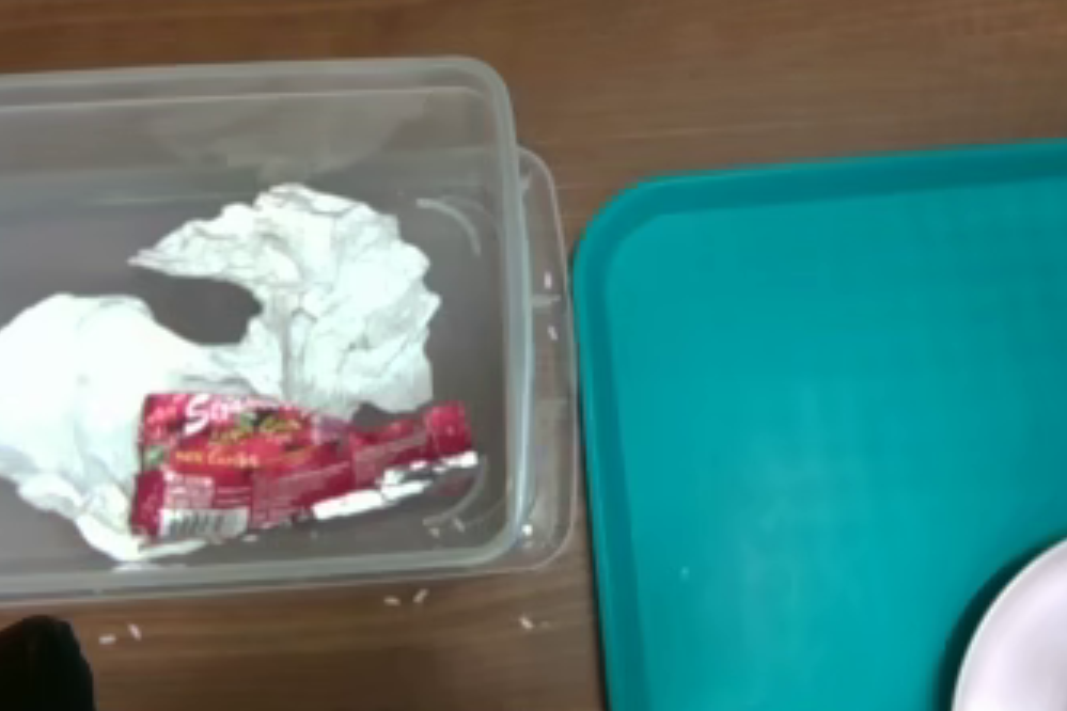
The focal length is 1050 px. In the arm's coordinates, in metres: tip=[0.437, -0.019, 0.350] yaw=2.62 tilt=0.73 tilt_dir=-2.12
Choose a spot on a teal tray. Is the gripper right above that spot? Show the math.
Teal tray: at (930, 357)
Spot straight below the gripper: (572, 618)
Offset right in the picture ≈ 0.158 m
Offset up in the picture ≈ 0.113 m
Picture right, in the arm's axes = (cos(yaw), sin(yaw)) = (cos(2.62), sin(2.62)) = (-0.867, 0.498)
Picture up, in the arm's axes = (-sin(yaw), cos(yaw)) = (-0.498, -0.867)
Move = offset right · picture right + offset up · picture up = 0.158 · (-0.867, 0.498) + 0.113 · (-0.498, -0.867) = (-0.193, -0.019) m
New position = tip + move = (0.437, -0.019) + (-0.193, -0.019) = (0.244, -0.038) m
Length of the move = √((-0.193)² + (-0.019)²) = 0.194 m
Lined up (within 0.02 m)? 0.194 ≥ 0.02, so no
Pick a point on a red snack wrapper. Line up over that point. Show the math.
Red snack wrapper: at (254, 465)
Spot straight below the gripper: (572, 618)
Offset right in the picture ≈ -0.127 m
Offset up in the picture ≈ 0.058 m
Picture right, in the arm's axes = (cos(yaw), sin(yaw)) = (cos(2.62), sin(2.62)) = (-0.867, 0.498)
Picture up, in the arm's axes = (-sin(yaw), cos(yaw)) = (-0.498, -0.867)
Move = offset right · picture right + offset up · picture up = -0.127 · (-0.867, 0.498) + 0.058 · (-0.498, -0.867) = (0.081, -0.114) m
New position = tip + move = (0.437, -0.019) + (0.081, -0.114) = (0.518, -0.133) m
Length of the move = √(0.081² + (-0.114)²) = 0.140 m
Lined up before the move (within 0.02 m)? 0.140 ≥ 0.02, so no
